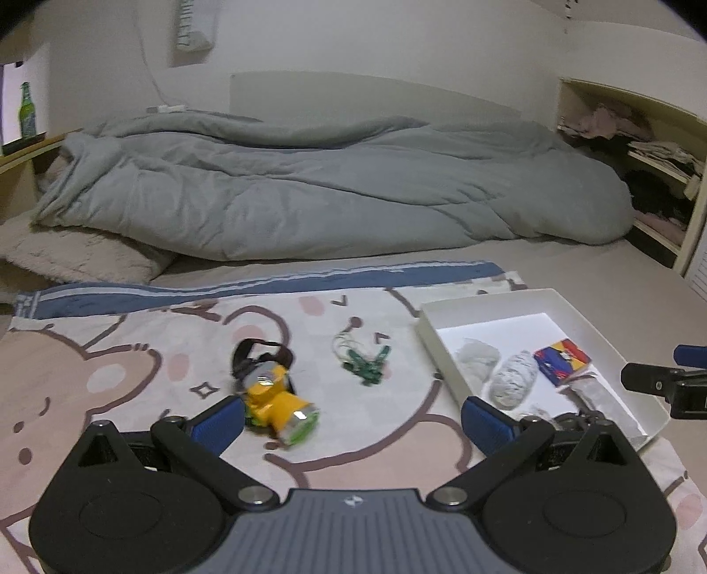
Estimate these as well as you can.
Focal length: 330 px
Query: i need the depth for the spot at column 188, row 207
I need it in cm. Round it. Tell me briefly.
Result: 53cm, roughly.
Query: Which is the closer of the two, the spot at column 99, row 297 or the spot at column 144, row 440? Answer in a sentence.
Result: The spot at column 144, row 440 is the nearer one.
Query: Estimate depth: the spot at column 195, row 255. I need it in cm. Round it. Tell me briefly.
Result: Around 58cm.
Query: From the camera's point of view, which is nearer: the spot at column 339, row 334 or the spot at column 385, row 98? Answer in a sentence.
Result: The spot at column 339, row 334 is closer to the camera.
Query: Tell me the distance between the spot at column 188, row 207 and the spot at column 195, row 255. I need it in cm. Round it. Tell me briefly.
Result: Best guess: 10cm.
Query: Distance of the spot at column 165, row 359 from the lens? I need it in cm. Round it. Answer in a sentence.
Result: Its depth is about 38cm.
